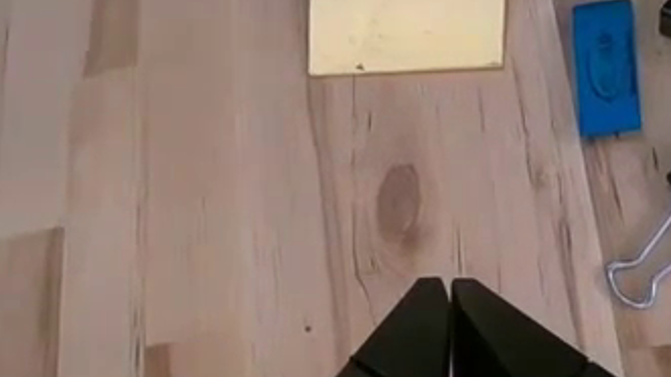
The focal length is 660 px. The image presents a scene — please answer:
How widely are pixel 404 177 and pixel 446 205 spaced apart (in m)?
0.019

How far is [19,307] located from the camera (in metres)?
0.297

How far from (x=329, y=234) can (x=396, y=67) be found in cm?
6.7

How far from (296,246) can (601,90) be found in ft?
0.394

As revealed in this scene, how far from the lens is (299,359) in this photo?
0.770ft

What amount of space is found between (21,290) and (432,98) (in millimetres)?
199

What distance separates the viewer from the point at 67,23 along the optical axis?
330 mm

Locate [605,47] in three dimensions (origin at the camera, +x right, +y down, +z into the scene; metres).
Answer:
(0.089, -0.046, 0.209)

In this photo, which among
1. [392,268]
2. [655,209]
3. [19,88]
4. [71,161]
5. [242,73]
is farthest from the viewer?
[19,88]

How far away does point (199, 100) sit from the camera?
0.283 m

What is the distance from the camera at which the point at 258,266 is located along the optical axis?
251 mm

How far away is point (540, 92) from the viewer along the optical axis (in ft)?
0.725

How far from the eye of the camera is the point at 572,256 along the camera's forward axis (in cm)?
20.3

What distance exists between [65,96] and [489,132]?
0.664 ft

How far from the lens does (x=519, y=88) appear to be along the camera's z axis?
224mm

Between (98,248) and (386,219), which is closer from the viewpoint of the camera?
(386,219)

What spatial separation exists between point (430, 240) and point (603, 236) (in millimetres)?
57

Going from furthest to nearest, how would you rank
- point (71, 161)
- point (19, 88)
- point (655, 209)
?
point (19, 88)
point (71, 161)
point (655, 209)

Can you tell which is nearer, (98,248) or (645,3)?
(645,3)

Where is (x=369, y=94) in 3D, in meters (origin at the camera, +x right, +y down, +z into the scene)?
(0.014, -0.036, 0.249)

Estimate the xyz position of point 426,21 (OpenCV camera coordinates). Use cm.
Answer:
(3.4, -6.2, 24.3)

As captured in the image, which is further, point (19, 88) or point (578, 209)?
point (19, 88)

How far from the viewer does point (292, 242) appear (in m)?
0.247
